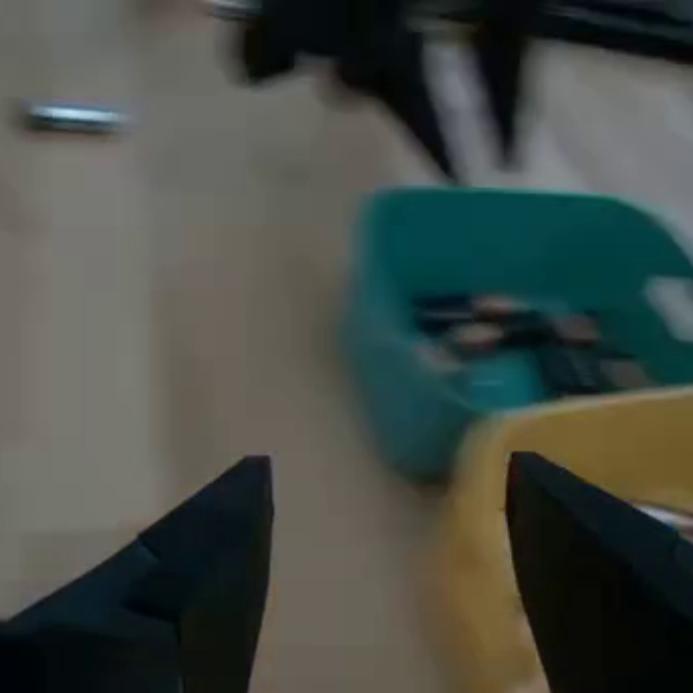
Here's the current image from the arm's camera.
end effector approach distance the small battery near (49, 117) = 0.235 metres.
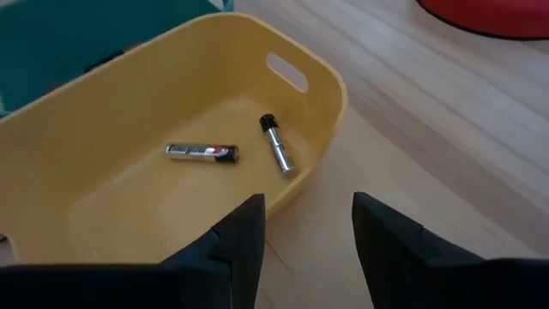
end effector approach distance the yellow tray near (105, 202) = 0.044 metres.
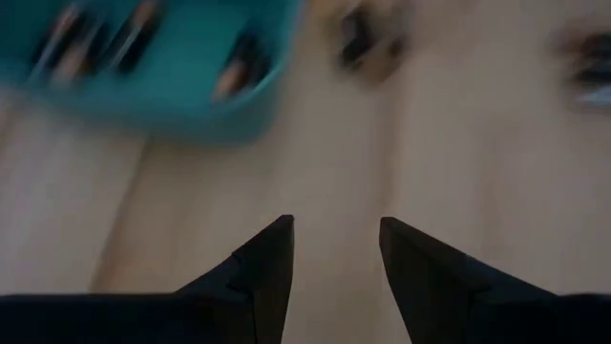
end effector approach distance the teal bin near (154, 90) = 0.087 metres.
